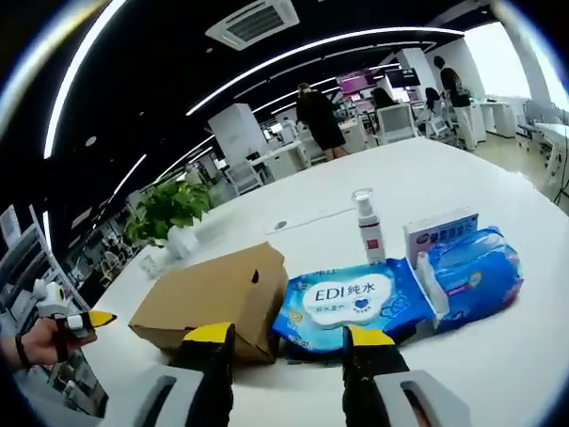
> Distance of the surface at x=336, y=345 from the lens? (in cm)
16.3 centimeters.
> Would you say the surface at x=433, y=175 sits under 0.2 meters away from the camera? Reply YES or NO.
NO.
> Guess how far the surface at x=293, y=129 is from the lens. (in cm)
543.6 centimeters.
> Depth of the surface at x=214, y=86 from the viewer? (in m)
3.371 meters.
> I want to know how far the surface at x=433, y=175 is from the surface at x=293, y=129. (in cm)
553.0 centimeters.
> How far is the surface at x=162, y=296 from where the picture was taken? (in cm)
27.1 centimeters.
